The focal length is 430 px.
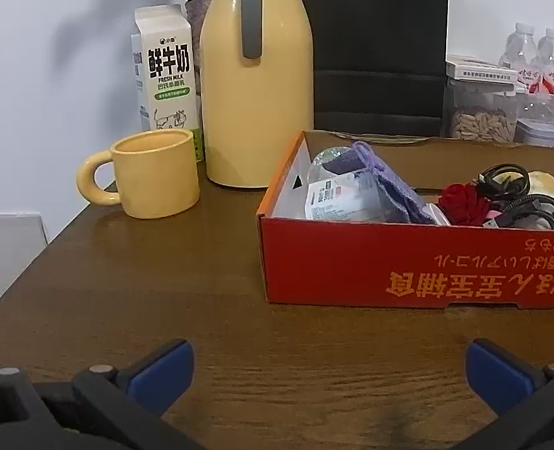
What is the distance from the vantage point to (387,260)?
0.908ft

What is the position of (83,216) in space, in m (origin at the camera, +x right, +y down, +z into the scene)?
(-0.233, -0.011, 0.477)

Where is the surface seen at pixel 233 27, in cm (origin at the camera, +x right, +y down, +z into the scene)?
(-5.3, -21.5, 43.4)

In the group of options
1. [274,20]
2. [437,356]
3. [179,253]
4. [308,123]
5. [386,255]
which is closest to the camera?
[437,356]

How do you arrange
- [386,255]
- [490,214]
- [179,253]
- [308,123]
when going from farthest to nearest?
[308,123]
[179,253]
[490,214]
[386,255]

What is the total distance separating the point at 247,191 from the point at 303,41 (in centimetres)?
18.8

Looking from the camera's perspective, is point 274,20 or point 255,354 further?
point 274,20

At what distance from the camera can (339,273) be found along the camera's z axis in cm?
28.9

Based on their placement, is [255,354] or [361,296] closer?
[255,354]

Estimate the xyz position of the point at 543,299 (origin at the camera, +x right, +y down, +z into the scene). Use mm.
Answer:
(198, 56, 272)

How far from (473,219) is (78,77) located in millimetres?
739

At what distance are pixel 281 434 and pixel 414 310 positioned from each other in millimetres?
138

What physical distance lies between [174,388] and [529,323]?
258 mm

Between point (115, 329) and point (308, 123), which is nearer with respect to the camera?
point (115, 329)

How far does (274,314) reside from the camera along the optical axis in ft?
0.993

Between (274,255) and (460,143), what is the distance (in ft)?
0.935

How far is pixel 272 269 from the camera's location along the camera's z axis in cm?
29.8

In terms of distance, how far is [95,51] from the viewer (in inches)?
27.99

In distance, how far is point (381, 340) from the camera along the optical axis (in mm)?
271

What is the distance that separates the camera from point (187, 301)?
322 mm

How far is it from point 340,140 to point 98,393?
1.403ft

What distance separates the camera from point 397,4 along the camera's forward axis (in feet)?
1.727

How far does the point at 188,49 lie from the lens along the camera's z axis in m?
0.552
